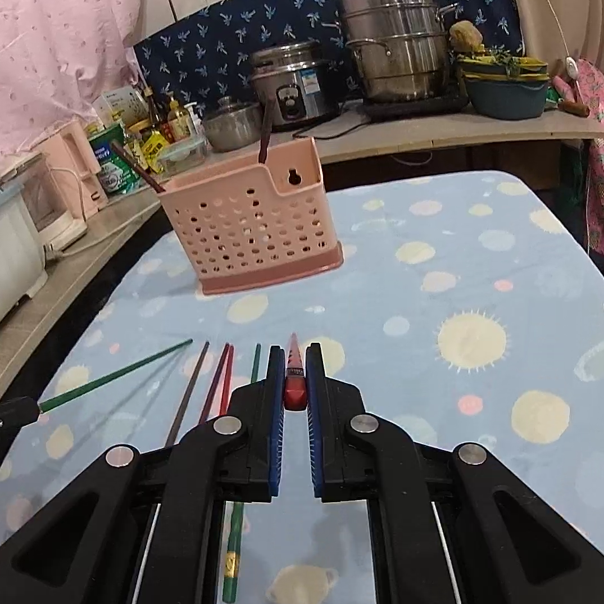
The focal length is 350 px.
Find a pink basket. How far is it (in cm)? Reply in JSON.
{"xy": [252, 225], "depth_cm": 38.5}
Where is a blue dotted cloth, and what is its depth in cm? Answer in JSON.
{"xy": [467, 316], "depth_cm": 29.0}
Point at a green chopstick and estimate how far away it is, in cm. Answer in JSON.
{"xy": [233, 552], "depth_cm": 17.3}
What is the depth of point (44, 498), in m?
0.225
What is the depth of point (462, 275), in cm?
33.7
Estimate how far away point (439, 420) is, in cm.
22.2
